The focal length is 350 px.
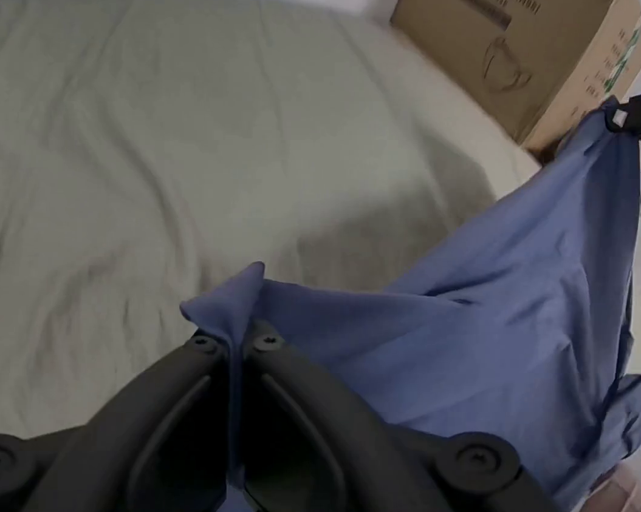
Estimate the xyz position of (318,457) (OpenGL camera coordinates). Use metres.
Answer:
(0.002, -0.041, -0.065)

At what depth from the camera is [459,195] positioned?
48.3cm

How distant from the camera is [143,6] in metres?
0.485

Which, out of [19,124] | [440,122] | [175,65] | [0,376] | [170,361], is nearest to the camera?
[170,361]

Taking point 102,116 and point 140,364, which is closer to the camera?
point 140,364

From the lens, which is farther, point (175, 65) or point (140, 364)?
point (175, 65)

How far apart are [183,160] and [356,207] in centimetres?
19.5

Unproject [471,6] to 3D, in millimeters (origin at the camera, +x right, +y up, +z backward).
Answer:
(439, 598, -695)

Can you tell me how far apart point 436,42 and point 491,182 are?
540mm

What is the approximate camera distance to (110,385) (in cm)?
20.1

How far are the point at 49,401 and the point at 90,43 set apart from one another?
0.502m

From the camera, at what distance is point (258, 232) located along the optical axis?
31.6 centimetres

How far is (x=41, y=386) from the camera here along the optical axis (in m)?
0.177

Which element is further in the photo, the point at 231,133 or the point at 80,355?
the point at 231,133

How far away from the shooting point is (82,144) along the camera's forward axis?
0.281m

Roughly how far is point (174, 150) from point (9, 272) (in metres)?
0.207

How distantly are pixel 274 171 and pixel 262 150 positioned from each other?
1.33 inches

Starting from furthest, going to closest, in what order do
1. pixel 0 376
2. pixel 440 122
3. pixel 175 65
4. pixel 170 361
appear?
pixel 440 122 → pixel 175 65 → pixel 0 376 → pixel 170 361

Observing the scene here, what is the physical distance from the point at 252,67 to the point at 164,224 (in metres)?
0.332

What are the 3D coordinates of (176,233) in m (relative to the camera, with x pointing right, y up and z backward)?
(-0.124, 0.017, -0.281)

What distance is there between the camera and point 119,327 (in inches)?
8.79

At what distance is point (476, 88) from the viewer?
766 millimetres

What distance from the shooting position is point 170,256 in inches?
10.55
